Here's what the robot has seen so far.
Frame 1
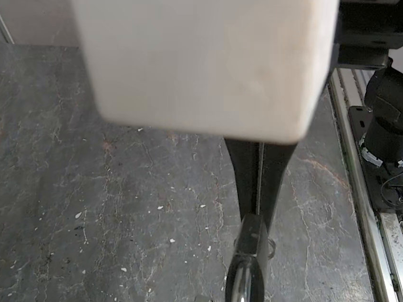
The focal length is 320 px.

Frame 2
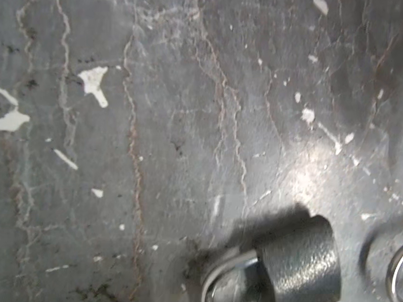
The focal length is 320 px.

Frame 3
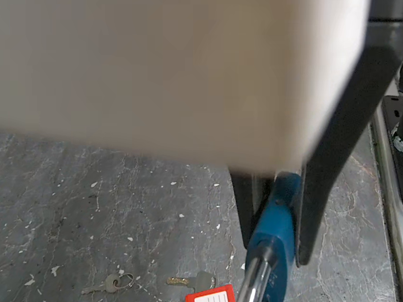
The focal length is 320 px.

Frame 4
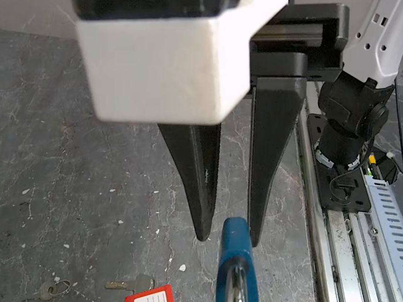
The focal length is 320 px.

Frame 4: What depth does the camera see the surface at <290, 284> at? About 35.3 cm
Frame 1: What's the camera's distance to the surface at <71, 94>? About 61.6 cm
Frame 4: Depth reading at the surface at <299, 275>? About 36.2 cm
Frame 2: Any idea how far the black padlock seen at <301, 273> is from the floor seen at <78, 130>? About 8.5 cm
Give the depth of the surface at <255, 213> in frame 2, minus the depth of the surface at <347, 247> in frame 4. -27.2 cm
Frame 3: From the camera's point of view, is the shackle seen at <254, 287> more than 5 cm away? Yep
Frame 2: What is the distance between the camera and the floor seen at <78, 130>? About 10.1 cm
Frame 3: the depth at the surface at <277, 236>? About 10.4 cm
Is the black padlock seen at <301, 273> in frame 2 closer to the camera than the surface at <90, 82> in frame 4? Nope
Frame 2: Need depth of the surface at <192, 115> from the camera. About 10.7 cm
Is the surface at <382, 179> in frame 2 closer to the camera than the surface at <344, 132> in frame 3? Nope
